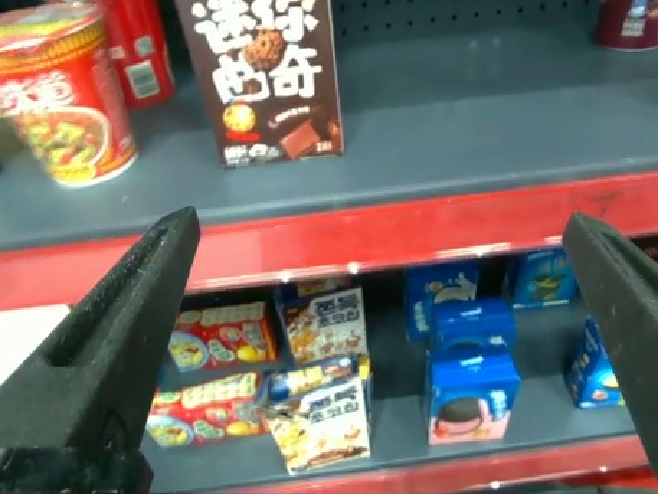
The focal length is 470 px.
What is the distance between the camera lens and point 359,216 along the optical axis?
0.31 metres

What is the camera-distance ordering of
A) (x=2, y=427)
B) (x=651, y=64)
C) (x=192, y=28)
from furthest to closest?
(x=651, y=64) > (x=192, y=28) > (x=2, y=427)

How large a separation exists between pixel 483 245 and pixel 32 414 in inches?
11.38

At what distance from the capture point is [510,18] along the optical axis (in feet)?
1.72

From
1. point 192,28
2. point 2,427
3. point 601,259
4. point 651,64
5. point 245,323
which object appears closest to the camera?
point 2,427

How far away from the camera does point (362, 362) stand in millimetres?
515

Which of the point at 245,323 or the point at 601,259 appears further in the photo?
the point at 245,323

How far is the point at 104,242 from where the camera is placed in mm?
317

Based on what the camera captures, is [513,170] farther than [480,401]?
No

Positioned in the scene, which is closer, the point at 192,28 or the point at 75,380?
the point at 75,380

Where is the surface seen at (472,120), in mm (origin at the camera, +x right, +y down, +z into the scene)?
(115, -100, 378)

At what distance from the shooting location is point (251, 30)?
0.29 meters

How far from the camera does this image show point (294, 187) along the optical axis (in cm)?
32.6

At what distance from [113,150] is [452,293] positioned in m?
0.46

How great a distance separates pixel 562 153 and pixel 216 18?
242 millimetres

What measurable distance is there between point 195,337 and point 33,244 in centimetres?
35.6

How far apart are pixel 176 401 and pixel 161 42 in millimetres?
390

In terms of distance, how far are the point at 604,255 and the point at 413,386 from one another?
1.904 ft

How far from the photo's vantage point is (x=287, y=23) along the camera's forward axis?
0.960ft

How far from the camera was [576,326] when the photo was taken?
2.289 ft

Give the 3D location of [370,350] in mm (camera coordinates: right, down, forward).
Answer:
(63, 151, 697)

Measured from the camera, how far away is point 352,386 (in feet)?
1.62

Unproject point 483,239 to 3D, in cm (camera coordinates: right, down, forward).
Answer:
(10.4, -0.4, 31.7)
